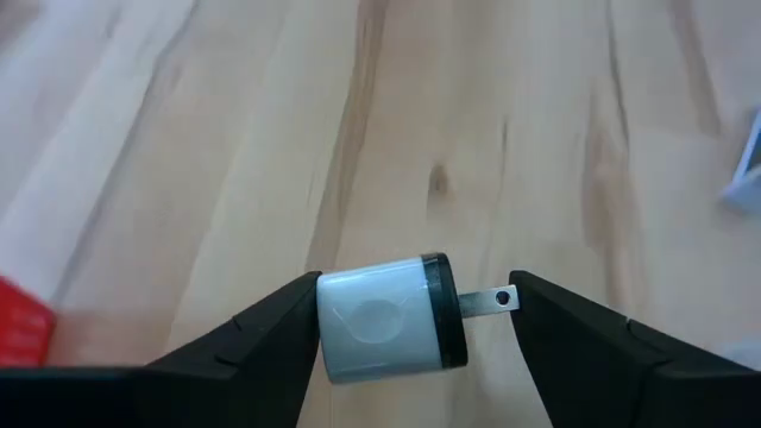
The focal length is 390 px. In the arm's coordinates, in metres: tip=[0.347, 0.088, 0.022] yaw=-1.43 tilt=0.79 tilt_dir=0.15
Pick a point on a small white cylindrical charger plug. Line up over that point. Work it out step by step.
Small white cylindrical charger plug: at (383, 318)
Where the gripper would land: (419, 284)
Gap right in the image ≈ -0.010 m
Gap up in the image ≈ -0.013 m
Image right, in the arm's axes = (cos(yaw), sin(yaw)) = (cos(-1.43), sin(-1.43)) = (0.140, -0.990)
Image up, in the arm's axes = (-sin(yaw), cos(yaw)) = (0.990, 0.140)
Move = gap right × image right + gap up × image up = -0.010 × (0.140, -0.990) + (-0.013) × (0.990, 0.140) = (-0.014, 0.008) m
New position = tip + move = (0.347, 0.088) + (-0.014, 0.008) = (0.333, 0.096) m
Distance to move = √((-0.014)² + 0.008²) = 0.016 m
Lined up before moving (within 0.02 m)? 0.016 < 0.02, so yes
